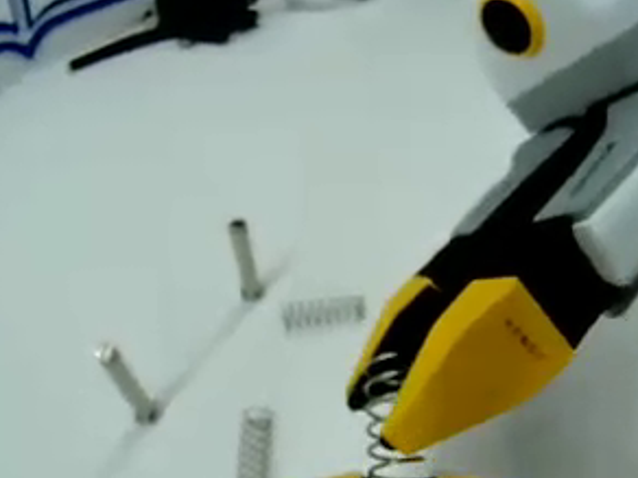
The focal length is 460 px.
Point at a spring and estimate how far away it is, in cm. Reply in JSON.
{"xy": [324, 313], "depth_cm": 28.7}
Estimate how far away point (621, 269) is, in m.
0.10
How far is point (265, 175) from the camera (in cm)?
40.8
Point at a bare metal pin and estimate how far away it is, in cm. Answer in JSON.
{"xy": [145, 407], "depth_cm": 21.5}
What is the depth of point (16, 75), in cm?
149.1
